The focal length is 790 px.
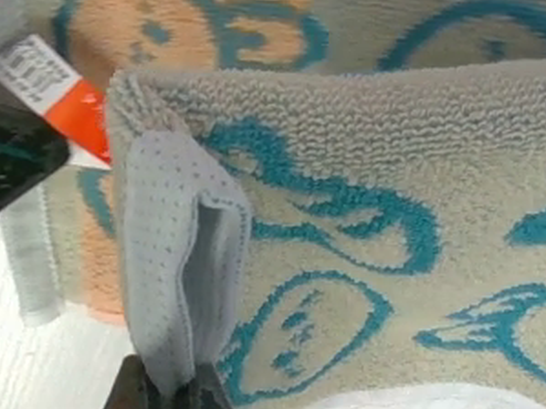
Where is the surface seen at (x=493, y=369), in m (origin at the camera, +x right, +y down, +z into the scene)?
(0.055, 0.042, 0.202)

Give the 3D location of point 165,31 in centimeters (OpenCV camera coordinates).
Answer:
(-2.7, -4.2, 19.6)

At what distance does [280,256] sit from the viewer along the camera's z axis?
0.166 m

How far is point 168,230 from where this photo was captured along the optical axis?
0.370 feet

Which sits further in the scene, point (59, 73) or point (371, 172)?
point (59, 73)

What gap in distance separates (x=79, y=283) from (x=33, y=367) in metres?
0.054

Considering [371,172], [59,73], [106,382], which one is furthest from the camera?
[106,382]

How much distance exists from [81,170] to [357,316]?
94 mm

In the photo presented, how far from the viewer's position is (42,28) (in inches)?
7.78

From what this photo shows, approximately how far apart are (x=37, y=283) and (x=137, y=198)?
0.531 feet

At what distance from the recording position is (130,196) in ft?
0.368

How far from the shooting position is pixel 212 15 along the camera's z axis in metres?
0.193

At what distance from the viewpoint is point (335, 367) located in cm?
19.5

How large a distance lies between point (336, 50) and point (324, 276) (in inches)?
2.17

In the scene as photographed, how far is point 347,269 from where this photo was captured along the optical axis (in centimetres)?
17.2

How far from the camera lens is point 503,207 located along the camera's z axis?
163mm

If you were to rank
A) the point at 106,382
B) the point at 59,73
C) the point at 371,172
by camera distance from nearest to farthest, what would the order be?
1. the point at 371,172
2. the point at 59,73
3. the point at 106,382

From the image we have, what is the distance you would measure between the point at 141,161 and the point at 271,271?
0.064 metres

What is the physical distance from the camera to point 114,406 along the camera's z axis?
4.33 inches

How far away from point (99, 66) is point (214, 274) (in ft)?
0.329

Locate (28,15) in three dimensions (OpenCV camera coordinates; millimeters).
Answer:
(-61, -47, 196)
